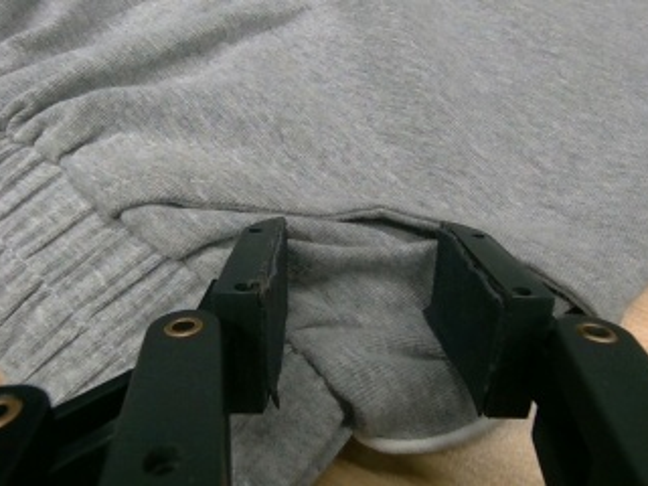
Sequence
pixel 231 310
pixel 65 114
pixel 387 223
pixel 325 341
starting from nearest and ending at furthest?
pixel 231 310
pixel 325 341
pixel 387 223
pixel 65 114

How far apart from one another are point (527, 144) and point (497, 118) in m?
0.015

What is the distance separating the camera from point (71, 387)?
0.307 feet

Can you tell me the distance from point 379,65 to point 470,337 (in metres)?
0.116

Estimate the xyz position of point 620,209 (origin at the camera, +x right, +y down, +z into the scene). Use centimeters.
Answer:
(8.1, -0.9, 11.8)

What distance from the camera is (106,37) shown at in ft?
0.565

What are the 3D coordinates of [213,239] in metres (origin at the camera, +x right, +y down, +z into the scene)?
(-0.029, -0.001, 0.117)

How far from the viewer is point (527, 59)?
163 millimetres

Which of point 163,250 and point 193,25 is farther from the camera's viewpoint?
point 193,25

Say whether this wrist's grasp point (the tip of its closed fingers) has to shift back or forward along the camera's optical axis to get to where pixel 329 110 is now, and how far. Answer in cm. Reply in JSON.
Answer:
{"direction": "forward", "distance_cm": 3.9}

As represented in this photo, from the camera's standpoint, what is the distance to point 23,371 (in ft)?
0.314

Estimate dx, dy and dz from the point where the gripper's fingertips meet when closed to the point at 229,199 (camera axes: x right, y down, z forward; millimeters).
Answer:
(-36, -19, 15)

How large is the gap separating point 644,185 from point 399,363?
3.58 inches

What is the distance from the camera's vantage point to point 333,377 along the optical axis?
9.5 cm

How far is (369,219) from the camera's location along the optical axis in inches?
4.95

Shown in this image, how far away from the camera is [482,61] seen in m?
0.164

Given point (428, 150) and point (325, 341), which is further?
point (428, 150)

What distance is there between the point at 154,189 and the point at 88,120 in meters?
0.044

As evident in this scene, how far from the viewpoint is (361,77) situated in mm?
160

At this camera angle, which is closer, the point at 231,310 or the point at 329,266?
the point at 231,310

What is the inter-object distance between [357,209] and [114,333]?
0.070 meters

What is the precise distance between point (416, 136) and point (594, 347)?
9.4cm

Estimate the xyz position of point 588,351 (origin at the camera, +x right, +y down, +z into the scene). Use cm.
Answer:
(3.8, 1.6, 6.3)

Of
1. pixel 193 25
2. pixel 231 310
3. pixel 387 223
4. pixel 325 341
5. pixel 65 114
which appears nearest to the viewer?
pixel 231 310

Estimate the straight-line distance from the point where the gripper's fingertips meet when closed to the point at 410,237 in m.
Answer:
0.016

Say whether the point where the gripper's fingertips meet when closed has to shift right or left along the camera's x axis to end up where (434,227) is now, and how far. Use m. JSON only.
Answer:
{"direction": "right", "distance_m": 0.019}

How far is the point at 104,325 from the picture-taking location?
0.332 ft
